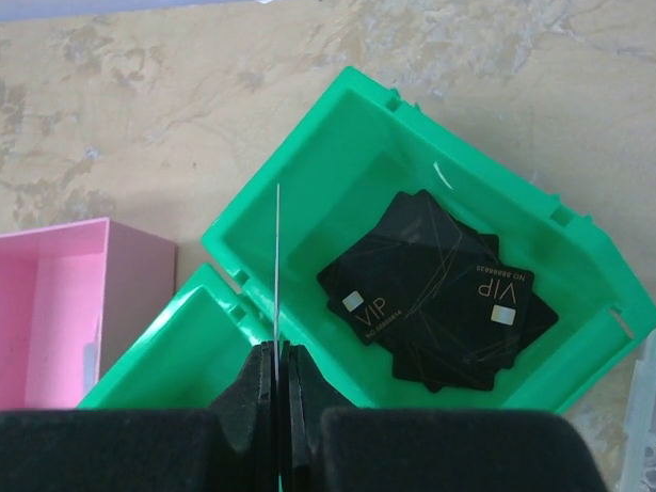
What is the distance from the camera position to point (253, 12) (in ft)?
1.201

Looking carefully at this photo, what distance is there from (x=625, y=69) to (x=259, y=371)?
27.5 cm

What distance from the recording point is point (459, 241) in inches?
10.67

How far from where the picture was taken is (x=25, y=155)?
16.58 inches

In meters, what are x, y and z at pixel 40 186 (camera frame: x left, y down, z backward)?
(0.268, -0.056, -0.406)

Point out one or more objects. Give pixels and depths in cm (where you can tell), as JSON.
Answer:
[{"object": "pink box", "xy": [41, 331], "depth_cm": 36.3}, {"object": "thin card", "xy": [277, 262]}, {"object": "green bin", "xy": [574, 229], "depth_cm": 18.8}]

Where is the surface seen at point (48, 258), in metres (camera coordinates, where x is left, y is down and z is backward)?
(0.236, 0.011, -0.368)

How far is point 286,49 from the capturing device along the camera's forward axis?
34.8cm

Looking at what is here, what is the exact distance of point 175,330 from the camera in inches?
9.44

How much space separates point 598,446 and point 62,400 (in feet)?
1.172

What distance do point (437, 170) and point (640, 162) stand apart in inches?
4.38

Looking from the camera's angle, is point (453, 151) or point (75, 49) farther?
point (75, 49)

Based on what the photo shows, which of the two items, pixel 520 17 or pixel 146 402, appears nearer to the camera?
pixel 146 402

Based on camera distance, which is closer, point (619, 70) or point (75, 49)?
point (619, 70)

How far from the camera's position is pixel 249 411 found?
0.085m

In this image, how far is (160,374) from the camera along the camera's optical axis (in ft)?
0.846

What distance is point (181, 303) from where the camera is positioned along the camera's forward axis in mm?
234

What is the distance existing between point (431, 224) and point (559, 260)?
73mm
